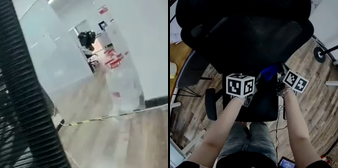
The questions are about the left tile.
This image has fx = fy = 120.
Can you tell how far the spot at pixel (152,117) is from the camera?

Roughly 1133 mm.

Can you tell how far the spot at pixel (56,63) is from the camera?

Roughly 3534 mm.

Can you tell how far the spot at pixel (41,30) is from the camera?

Roughly 3210 mm.

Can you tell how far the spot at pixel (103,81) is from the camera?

Roughly 2669 mm.

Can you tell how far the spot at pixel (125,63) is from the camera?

Roughly 1270 mm.

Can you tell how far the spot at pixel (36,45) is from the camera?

Roughly 3417 mm.

